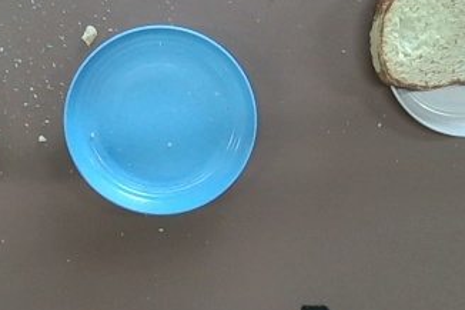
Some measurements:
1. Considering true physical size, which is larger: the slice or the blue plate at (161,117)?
blue plate
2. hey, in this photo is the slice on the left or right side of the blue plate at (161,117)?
right
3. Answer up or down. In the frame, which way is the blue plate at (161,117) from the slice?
down
